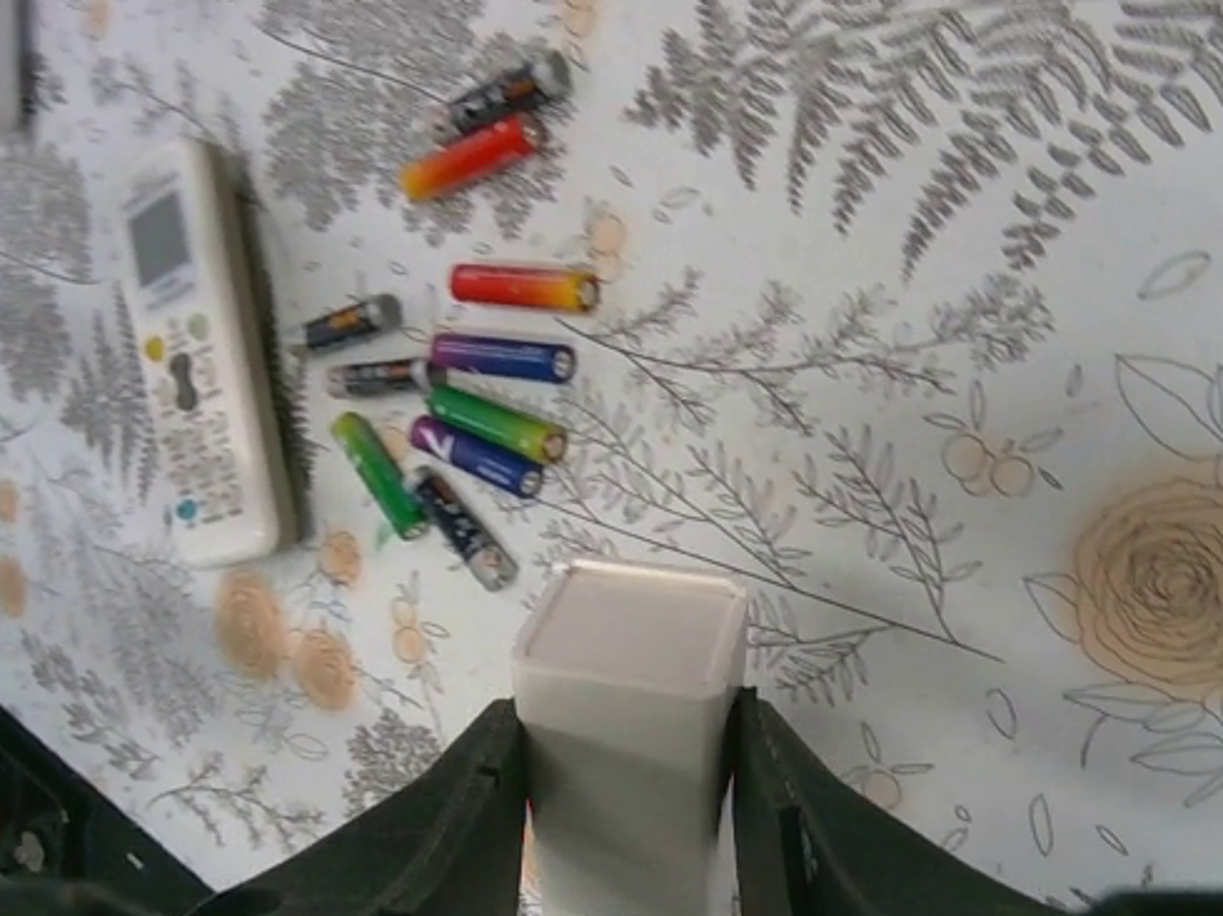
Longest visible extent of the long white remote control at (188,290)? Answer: 13.0 centimetres
